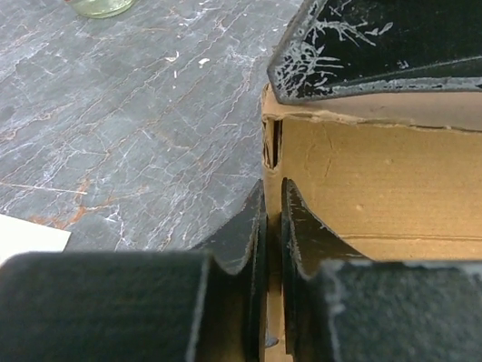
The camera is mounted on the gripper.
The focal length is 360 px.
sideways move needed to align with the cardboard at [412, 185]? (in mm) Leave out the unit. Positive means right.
70
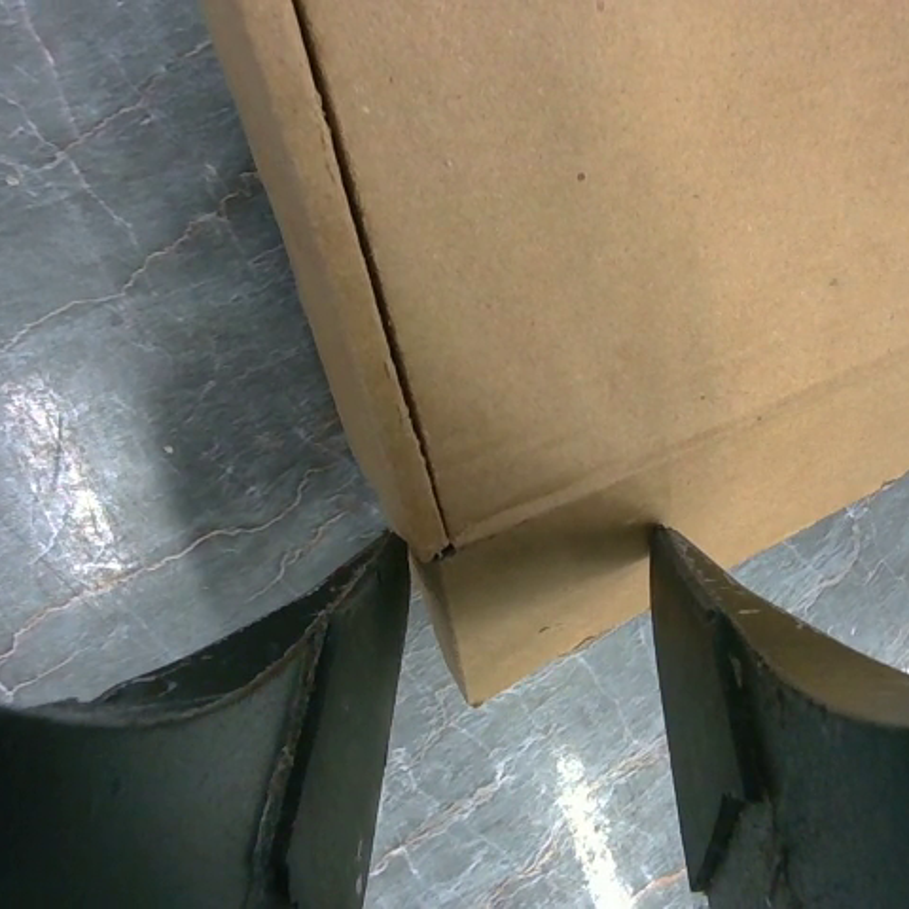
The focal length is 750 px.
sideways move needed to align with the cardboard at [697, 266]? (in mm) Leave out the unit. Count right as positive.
29
